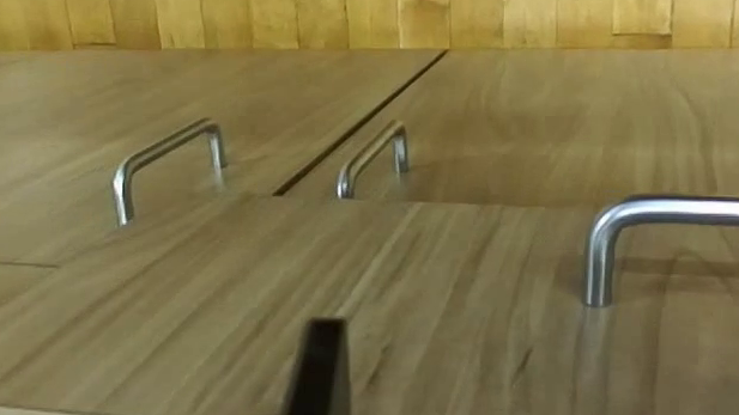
Taking depth into account, what's the distance between the spot at column 718, row 280 and the spot at column 117, row 0? In centimetres, please.
Answer:
around 92.1 cm
Is the spot at column 197, row 309 nearer to the camera than the spot at column 117, row 0, or the other way round?
Answer:
the spot at column 197, row 309
Out of the spot at column 676, row 40 and the spot at column 121, row 12, which is closer in?
Answer:
the spot at column 676, row 40
Where along the depth axis is the spot at column 498, row 201, counting from the camera? In centimetres, please.
Answer:
around 44.4 cm
Let me know the depth of the spot at column 718, row 280. In centimetres, please.
Answer:
around 26.2 cm
Please determine how far apart the spot at column 121, row 12 and the spot at column 197, row 309 are. In centimetres, please.
Answer:
around 86.6 cm
